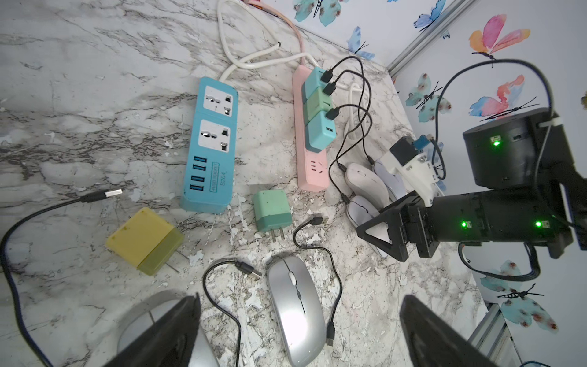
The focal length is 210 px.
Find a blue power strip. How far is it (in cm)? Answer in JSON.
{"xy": [206, 196], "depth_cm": 21.4}
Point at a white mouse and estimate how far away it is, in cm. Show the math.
Location: (365, 184)
Opposite edges: (361, 196), (376, 174)
Apparent span = √((376 - 361)² + (196 - 174)²) = 27 px
Physical span ≈ 5.1 cm
Distance from the camera = focal length · physical span / apparent span = 210 · 5.1 / 27 = 39.7 cm
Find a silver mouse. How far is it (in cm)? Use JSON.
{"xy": [292, 289], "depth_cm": 24.0}
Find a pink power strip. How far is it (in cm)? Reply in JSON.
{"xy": [312, 164], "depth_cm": 31.8}
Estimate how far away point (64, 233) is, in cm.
17.4
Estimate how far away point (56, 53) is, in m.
0.21
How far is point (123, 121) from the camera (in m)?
0.23
